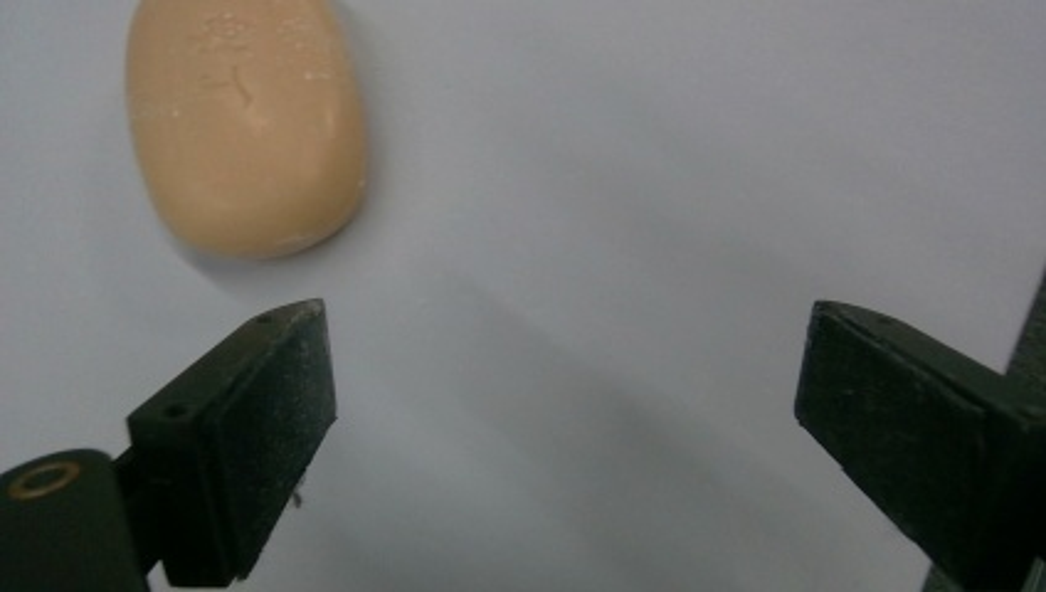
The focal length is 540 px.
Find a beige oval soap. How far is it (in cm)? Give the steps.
Pixel: (245, 112)
Edge pixels: (131, 129), (361, 129)
Span in pixels = 361 - 131 = 230 px
True span ≈ 5.5 cm
Depth = focal length × true span / span in pixels = 540 × 5.5 / 230 = 12.9 cm
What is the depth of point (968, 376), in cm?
6.6
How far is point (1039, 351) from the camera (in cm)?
14.7
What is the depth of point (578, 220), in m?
0.150
